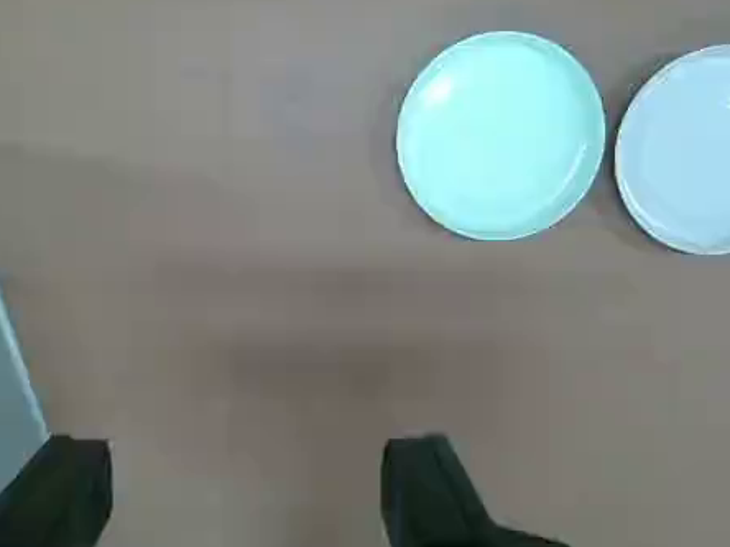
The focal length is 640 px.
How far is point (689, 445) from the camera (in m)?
0.620
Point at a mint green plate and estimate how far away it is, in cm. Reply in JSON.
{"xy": [500, 138], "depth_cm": 58.2}
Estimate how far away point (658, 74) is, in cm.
55.9
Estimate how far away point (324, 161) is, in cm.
59.2
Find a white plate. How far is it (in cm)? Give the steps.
Pixel: (714, 150)
Edge pixels: (712, 46), (712, 255)
Apparent size = 255 - 46 = 209 px
True size ≈ 18.6 cm
Distance = focal length × true size / apparent size = 640 × 18.6 / 209 = 57.0 cm
